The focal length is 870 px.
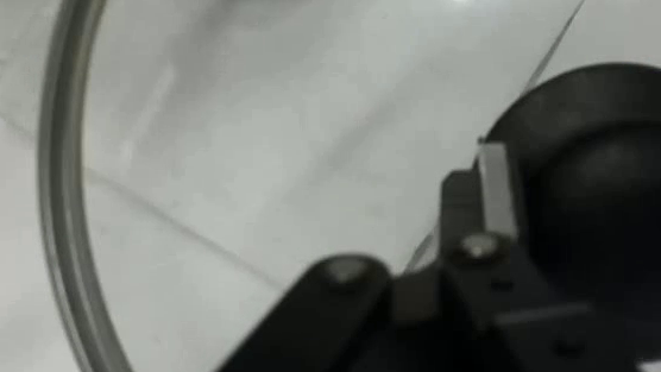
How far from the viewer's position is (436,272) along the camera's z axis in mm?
129

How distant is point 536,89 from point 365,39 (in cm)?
13.1

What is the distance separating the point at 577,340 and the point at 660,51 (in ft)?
0.717

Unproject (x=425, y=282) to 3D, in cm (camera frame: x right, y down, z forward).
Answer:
(1.4, 1.4, 12.9)

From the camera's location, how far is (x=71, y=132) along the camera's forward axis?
0.705 ft

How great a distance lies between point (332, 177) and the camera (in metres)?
0.303

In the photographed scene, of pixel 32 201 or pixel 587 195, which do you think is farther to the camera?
pixel 32 201

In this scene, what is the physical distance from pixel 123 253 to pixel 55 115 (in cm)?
10.7

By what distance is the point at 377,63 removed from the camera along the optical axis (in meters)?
0.296

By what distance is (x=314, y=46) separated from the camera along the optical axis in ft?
0.976

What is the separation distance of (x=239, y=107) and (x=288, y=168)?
0.086 ft

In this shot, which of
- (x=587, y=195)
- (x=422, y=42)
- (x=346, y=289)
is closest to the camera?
(x=346, y=289)

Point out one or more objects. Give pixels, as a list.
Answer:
- glass lid (377,32)

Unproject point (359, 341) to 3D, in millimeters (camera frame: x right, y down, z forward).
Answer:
(4, 19, 111)

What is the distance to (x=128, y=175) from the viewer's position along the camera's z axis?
1.015 ft

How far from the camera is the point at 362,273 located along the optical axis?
12.1 cm

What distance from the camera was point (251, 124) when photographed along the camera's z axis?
30.3cm
